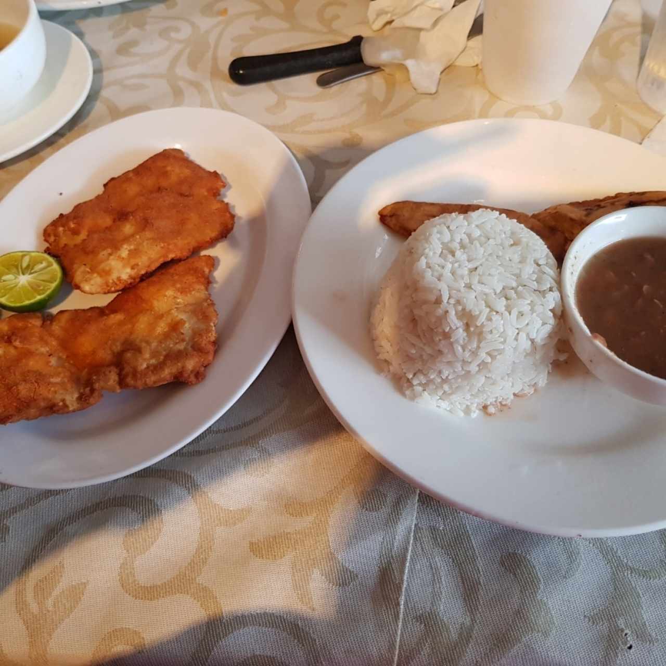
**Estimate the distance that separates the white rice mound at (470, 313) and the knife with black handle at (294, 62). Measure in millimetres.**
Best guess: 271 millimetres.

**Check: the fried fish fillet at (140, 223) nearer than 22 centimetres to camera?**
Nope

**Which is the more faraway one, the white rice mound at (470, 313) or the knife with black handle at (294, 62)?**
The knife with black handle.

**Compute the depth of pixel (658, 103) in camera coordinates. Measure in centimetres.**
I'd estimate 53.4 centimetres.

